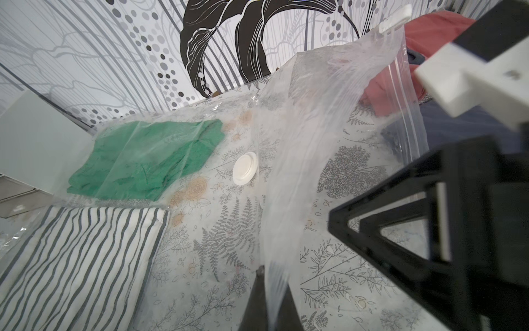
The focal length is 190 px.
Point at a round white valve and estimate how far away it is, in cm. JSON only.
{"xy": [245, 169], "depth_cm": 32.6}
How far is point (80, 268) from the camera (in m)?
0.298
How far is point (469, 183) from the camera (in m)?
0.069
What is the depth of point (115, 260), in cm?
29.3
